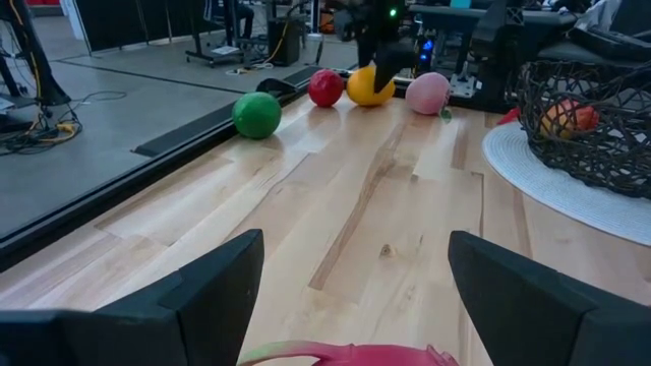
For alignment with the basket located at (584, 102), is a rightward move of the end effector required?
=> yes
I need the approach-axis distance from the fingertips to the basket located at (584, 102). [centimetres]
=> Estimated 29.7 centimetres.
